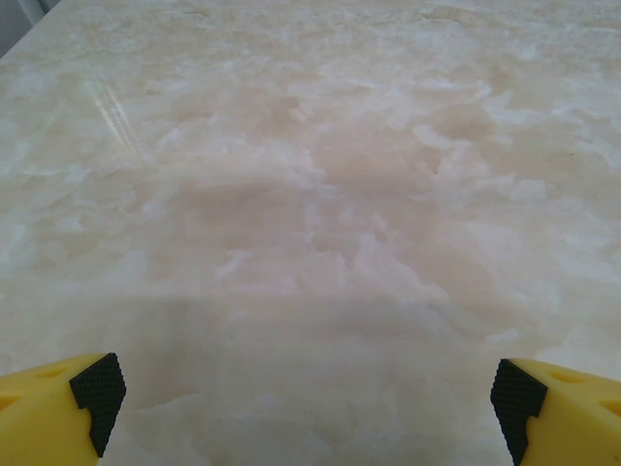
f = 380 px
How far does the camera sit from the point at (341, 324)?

0.157 meters

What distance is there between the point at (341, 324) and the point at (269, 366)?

0.033 meters

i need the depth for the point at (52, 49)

0.314 meters

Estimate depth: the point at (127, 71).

0.287 meters

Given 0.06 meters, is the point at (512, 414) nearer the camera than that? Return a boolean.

False

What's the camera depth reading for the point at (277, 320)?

0.160 meters

